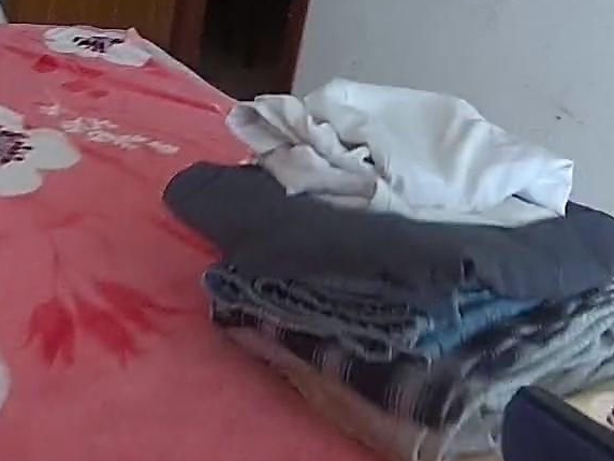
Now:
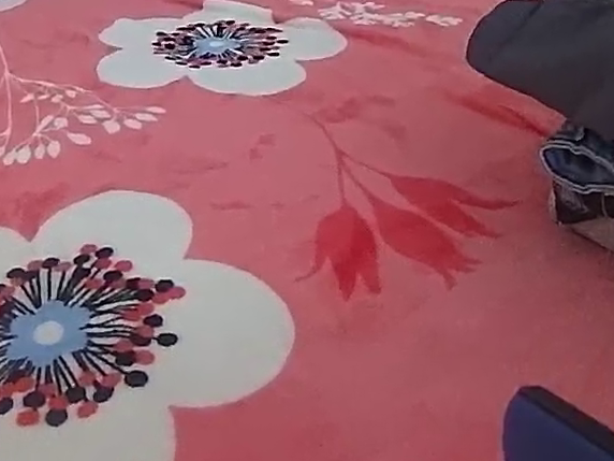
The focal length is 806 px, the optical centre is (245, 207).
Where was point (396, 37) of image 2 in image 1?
[120, 158]
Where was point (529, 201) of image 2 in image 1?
[195, 309]
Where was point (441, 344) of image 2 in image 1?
[113, 406]
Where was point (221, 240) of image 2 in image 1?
out of view
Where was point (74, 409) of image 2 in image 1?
out of view
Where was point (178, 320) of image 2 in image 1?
out of view
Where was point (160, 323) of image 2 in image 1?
out of view
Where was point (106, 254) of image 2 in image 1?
out of view
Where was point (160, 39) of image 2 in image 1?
out of view
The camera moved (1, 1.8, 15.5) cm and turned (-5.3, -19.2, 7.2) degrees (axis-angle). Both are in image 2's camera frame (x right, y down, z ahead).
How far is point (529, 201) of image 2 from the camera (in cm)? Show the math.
In image 1: (195, 309)
Lens distortion: too large to triangulate
Estimated depth ≈ 45.5 cm
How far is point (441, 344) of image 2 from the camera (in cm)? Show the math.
In image 1: (113, 406)
Lens distortion: too large to triangulate
Estimated depth ≈ 35.7 cm
